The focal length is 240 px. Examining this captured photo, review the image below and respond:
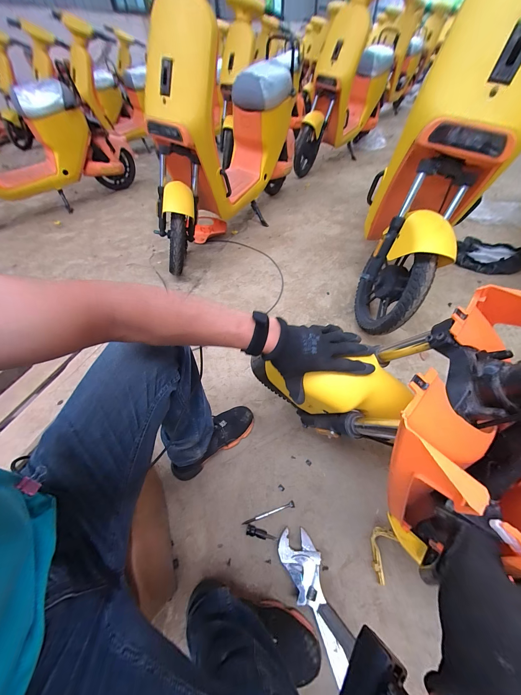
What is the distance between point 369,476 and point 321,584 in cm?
26.6

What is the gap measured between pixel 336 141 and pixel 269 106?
1014mm

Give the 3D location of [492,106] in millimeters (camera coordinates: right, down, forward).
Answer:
(568, -590, 578)

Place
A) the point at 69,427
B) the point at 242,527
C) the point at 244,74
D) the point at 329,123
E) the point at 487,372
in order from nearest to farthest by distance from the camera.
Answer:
the point at 487,372 → the point at 69,427 → the point at 242,527 → the point at 244,74 → the point at 329,123

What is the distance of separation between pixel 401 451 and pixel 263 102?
184.3cm

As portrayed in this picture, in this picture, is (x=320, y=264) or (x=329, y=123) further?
(x=329, y=123)

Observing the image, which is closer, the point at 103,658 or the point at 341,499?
the point at 103,658

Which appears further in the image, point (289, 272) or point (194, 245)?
point (194, 245)

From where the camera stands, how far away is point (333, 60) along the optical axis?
1.664m

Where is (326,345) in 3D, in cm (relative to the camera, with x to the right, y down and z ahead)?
(10.6, -0.3, 37.9)

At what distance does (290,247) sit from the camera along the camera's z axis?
1404 mm

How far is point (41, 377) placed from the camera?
2.651ft

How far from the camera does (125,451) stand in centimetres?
36.9

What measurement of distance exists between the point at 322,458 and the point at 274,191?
2002 millimetres

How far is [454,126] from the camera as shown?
0.605 m

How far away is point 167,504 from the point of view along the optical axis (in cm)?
64.2

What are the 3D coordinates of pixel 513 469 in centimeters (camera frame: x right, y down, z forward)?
(26.5, 12.8, 24.7)

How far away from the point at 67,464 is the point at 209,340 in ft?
0.876

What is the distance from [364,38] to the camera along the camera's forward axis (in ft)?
5.180

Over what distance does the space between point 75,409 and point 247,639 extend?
424 mm

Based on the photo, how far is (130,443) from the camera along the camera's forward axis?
371 millimetres

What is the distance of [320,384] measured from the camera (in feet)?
1.294

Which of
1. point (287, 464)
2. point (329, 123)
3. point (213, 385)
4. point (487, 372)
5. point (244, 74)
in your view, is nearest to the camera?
point (487, 372)
